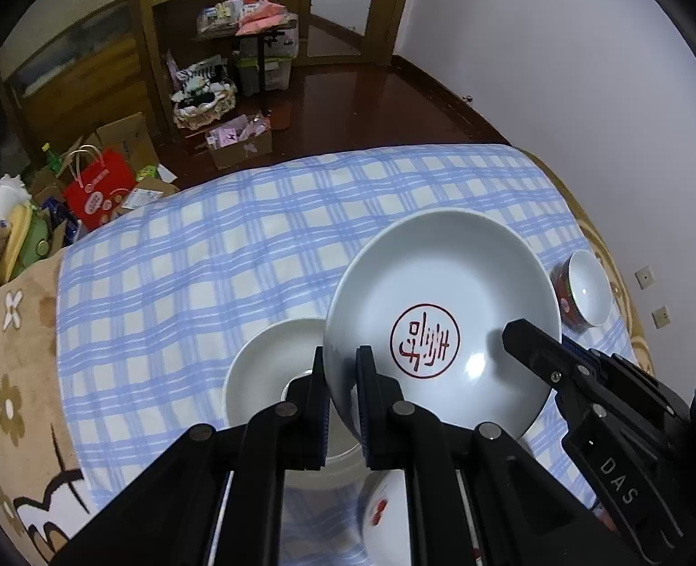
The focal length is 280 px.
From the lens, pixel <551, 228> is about 36.7 centimetres away.
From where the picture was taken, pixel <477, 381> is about 13.9 centimetres away.
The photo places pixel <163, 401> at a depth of 21.7 centimetres.
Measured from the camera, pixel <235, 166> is 92.1 centimetres away.
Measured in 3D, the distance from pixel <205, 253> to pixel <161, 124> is 106.6 centimetres.
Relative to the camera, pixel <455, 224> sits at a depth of 12.3 centimetres.
